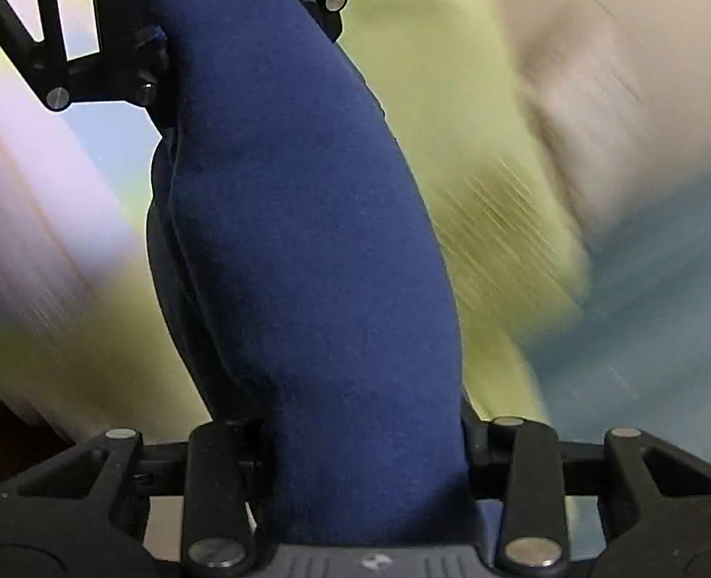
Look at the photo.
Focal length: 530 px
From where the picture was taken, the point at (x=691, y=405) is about 43.9 in away.
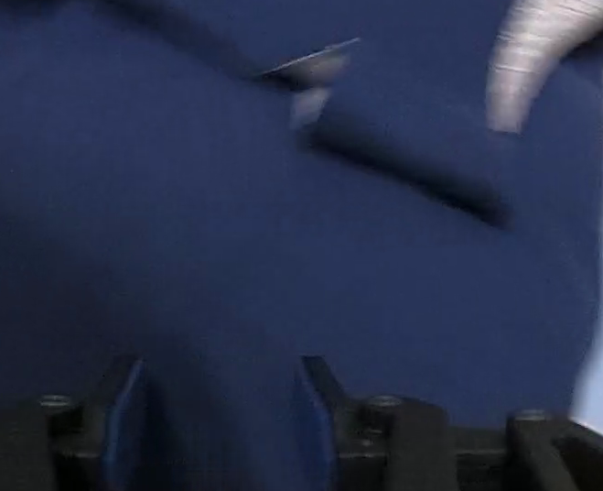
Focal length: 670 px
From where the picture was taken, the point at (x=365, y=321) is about 8.0 in away.
